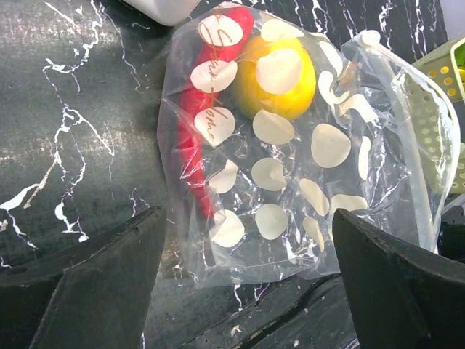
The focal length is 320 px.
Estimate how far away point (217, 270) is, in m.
0.207
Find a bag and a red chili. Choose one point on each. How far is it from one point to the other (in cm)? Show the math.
Bag: at (289, 145), depth ≈ 21.3 cm
Red chili: at (197, 101), depth ≈ 19.2 cm
Gap across the image ≈ 6.3 cm
Depth gap = 21.3 − 19.2 = 2.1 cm
Total distance = √(gap across the image² + depth gap²) = √(6.3² + 2.1²) = 6.6 cm
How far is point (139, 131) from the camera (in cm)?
22.1
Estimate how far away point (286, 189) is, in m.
0.219
